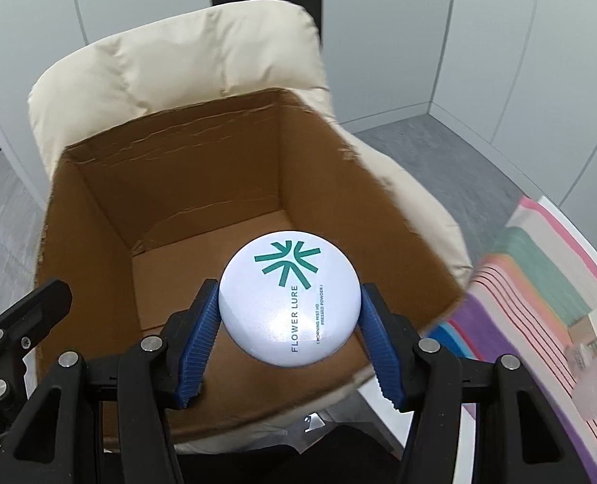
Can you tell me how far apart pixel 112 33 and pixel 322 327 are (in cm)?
88.3

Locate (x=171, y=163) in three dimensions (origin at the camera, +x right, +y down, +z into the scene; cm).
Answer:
(-15.9, -9.5, 33.5)

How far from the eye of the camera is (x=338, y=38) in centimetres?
88.1

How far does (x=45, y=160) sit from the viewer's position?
310 millimetres

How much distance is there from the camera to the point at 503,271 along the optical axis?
359 millimetres

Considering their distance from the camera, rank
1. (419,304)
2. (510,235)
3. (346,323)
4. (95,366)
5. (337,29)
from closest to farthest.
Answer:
(95,366) < (346,323) < (419,304) < (510,235) < (337,29)

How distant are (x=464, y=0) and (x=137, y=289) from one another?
1607 mm

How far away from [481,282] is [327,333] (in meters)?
0.353

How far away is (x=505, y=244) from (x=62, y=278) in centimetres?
57.7

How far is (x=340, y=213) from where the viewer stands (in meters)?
0.294

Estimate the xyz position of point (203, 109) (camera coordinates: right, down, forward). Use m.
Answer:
(-0.106, -0.147, 0.294)

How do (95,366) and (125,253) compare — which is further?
(125,253)

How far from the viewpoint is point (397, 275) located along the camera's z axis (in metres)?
0.230

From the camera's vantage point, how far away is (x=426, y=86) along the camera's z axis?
129.0 centimetres

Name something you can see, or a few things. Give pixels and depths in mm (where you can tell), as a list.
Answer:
- open cardboard box [200, 177]: 372 mm
- armchair [171, 58]: 368 mm
- striped cloth [548, 301]
- small clear bottle [579, 358]
- round white powder compact [289, 296]: 108 mm

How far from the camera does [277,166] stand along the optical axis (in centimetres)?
41.0

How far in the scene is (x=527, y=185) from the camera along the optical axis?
1059 mm

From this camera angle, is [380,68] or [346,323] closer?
[346,323]
